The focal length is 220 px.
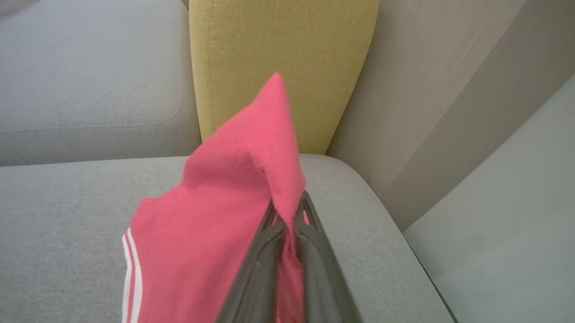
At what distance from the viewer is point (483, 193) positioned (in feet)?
1.489

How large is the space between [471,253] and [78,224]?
2.260 ft

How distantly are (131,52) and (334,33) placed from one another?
540 mm

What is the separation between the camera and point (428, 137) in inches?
13.60

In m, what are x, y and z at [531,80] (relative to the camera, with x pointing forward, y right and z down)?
(0.300, 0.353, -0.144)

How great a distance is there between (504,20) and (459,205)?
1.273 feet

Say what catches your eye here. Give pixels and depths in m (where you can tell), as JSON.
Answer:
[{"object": "red garment", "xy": [216, 233]}, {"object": "yellow cushion", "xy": [278, 54], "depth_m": 0.347}]

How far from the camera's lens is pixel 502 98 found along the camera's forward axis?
1.032ft

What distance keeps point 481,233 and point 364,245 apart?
0.340 metres

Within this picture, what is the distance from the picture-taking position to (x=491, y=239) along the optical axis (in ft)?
1.447

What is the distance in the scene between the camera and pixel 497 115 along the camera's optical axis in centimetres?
34.3

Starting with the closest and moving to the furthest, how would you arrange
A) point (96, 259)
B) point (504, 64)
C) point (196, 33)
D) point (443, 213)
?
1. point (96, 259)
2. point (504, 64)
3. point (196, 33)
4. point (443, 213)

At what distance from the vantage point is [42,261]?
0.202 metres

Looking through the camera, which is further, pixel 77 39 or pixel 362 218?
pixel 77 39

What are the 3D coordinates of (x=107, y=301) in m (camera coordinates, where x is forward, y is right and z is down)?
(0.194, -0.164, 0.111)

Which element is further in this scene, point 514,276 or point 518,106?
point 514,276

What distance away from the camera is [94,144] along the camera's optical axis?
0.410m

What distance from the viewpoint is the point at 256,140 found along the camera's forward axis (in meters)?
0.114
